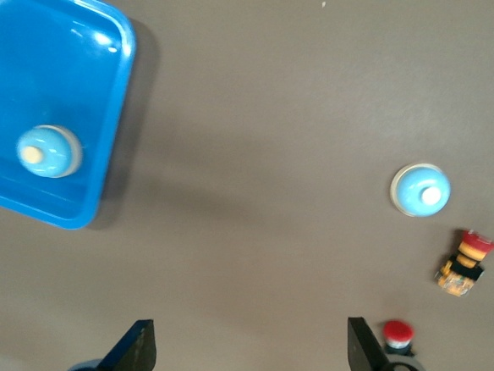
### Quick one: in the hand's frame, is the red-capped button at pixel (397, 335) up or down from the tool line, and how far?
down: 14.0 cm

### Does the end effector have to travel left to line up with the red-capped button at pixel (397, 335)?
no

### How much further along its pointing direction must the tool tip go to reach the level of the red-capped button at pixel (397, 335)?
24.6 cm

